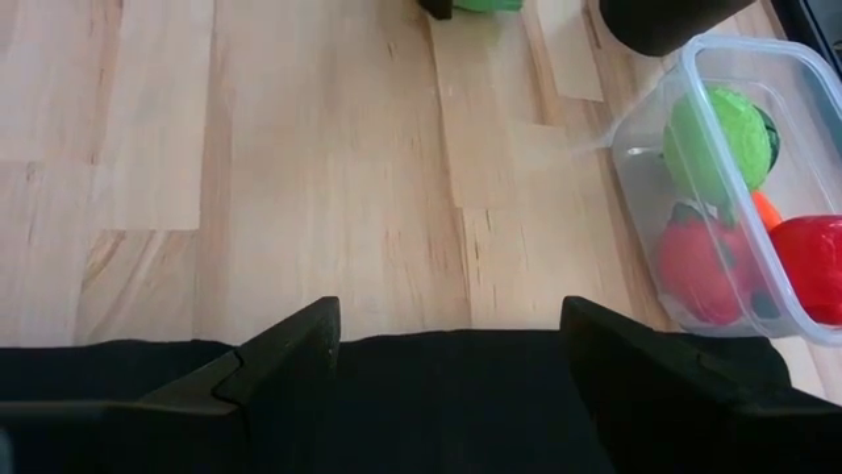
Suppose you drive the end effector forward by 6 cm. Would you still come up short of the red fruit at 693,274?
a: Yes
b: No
a: Yes
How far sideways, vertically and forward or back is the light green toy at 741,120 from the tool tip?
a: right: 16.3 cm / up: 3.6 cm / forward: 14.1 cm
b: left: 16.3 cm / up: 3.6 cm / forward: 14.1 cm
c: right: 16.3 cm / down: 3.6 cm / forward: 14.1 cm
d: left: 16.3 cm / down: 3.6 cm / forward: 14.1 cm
a: right: 16.3 cm / up: 3.6 cm / forward: 14.1 cm
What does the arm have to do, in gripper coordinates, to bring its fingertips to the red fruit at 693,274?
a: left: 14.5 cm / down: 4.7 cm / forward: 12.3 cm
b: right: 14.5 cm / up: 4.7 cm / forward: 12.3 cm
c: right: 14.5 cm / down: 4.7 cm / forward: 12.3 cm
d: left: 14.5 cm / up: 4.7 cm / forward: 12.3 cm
c: right: 14.5 cm / down: 4.7 cm / forward: 12.3 cm
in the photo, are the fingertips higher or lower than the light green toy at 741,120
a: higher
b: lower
b: lower
